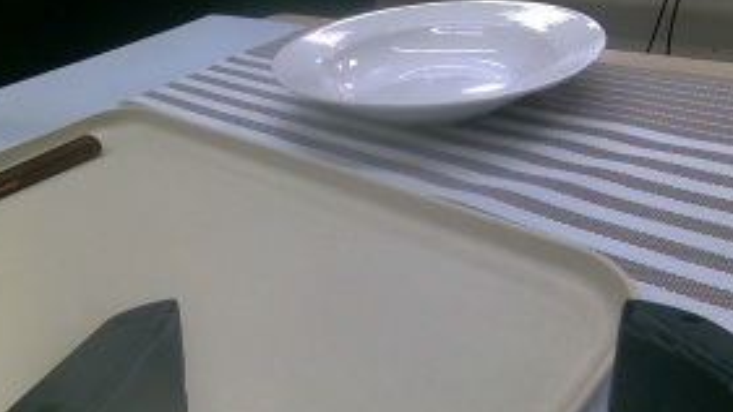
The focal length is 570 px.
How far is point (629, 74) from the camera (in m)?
0.378
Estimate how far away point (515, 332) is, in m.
0.201
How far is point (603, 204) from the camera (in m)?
0.263
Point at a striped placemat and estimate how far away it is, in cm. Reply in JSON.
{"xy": [666, 168], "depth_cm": 28.1}
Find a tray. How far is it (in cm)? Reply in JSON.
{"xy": [397, 324], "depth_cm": 21.1}
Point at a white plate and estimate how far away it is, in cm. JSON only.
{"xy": [429, 63], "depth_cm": 41.1}
